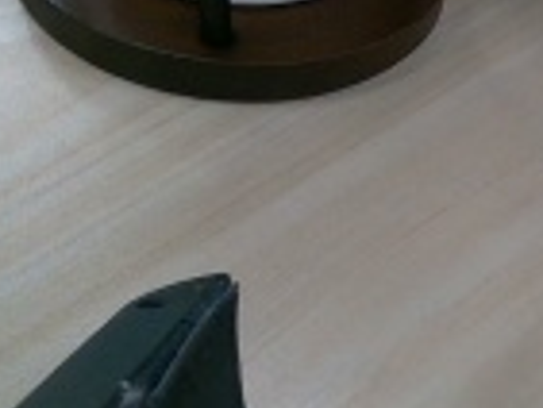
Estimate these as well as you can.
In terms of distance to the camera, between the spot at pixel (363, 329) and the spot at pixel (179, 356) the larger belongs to the spot at pixel (363, 329).
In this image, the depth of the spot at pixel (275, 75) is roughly 19.1 centimetres.
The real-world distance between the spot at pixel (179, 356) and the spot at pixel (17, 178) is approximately 11.0 centimetres.
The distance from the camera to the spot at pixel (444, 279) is 16.6 centimetres.
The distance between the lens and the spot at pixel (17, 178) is 17.9 centimetres.
